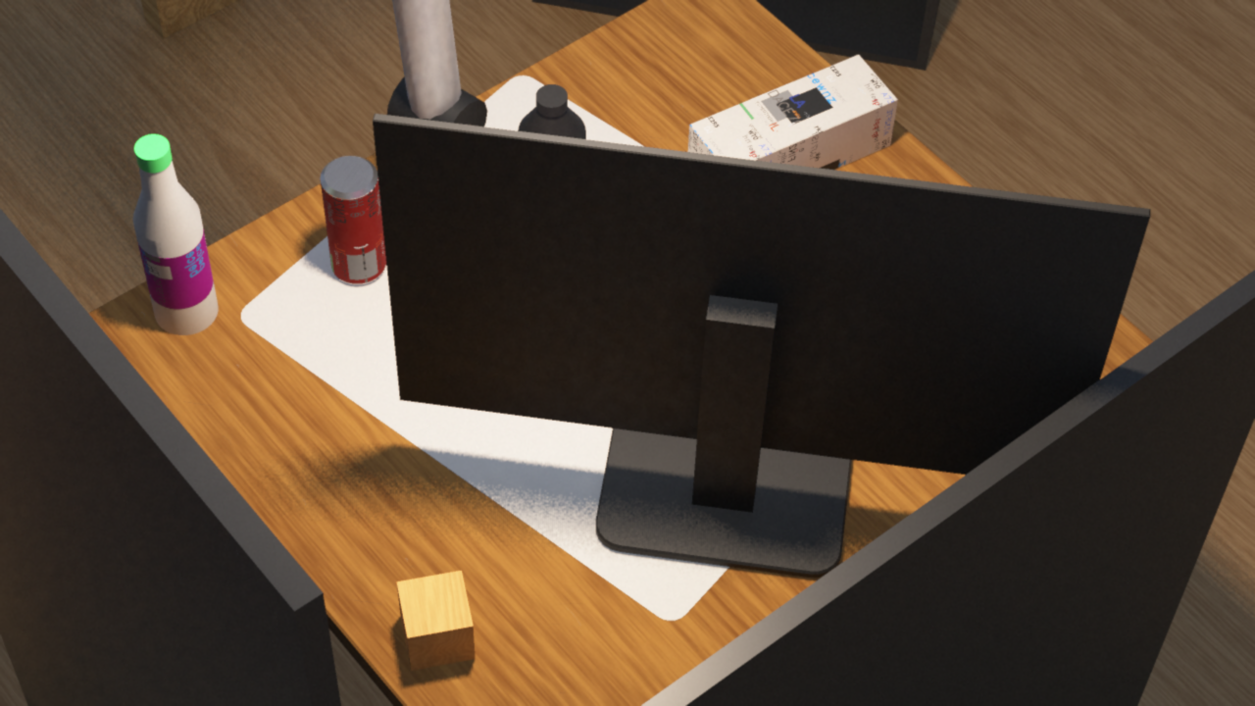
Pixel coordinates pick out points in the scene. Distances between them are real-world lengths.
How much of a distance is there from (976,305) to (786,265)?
154mm

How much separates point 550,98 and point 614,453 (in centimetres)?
33.9

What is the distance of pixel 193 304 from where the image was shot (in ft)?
7.103

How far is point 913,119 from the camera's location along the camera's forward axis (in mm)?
3508

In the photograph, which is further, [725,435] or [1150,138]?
[1150,138]

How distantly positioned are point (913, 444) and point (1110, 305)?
0.255 metres

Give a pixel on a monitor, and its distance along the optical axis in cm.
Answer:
[738,322], 186.5 cm

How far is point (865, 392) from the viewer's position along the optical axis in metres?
1.956

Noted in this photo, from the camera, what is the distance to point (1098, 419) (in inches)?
73.95

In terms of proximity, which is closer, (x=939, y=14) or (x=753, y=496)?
(x=753, y=496)

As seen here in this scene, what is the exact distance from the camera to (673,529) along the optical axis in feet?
6.774

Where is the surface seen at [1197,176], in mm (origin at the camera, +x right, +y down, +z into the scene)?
(845, -262, 3452)

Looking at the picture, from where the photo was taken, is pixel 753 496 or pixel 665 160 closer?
pixel 665 160

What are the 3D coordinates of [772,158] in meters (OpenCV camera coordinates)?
(0.141, -0.189, 2.265)

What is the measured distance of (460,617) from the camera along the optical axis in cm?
195.4

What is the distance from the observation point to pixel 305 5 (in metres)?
3.627

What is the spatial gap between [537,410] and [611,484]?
104 millimetres

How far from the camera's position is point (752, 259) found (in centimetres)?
183.9

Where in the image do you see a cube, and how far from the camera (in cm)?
[436, 620], 195.2 cm
